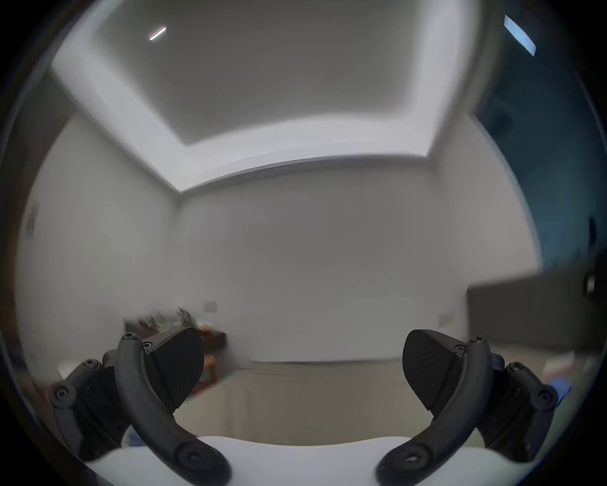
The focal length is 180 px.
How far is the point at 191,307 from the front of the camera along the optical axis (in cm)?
175.7

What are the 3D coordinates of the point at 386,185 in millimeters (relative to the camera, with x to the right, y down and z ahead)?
(797, -564, 1562)

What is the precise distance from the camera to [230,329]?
61.55 inches

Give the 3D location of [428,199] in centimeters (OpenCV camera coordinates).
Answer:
(117.7, -41.5, 140.4)

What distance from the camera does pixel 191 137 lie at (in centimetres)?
136.4

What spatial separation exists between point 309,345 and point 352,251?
0.87 m

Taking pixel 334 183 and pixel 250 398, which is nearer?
pixel 250 398

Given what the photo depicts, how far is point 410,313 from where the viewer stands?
1.20m

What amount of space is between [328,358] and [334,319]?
0.34 metres

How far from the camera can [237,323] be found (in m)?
1.56

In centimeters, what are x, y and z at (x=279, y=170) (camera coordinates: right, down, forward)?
(-25.9, -78.1, 180.4)

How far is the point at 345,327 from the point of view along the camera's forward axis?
4.323 ft

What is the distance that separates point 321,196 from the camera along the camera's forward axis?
171.2 cm

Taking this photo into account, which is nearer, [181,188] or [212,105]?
[212,105]

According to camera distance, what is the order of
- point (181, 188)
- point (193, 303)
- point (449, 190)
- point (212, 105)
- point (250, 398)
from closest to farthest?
point (250, 398) → point (212, 105) → point (449, 190) → point (193, 303) → point (181, 188)

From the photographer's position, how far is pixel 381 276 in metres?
1.36

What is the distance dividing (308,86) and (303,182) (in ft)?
3.17

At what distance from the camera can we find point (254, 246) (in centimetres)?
174.9

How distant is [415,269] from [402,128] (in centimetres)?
135.1

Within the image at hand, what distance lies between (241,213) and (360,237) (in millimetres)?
1300

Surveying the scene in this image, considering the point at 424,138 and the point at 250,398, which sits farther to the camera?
the point at 424,138

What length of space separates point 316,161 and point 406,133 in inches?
39.44

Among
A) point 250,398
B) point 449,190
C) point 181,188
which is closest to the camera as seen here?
point 250,398
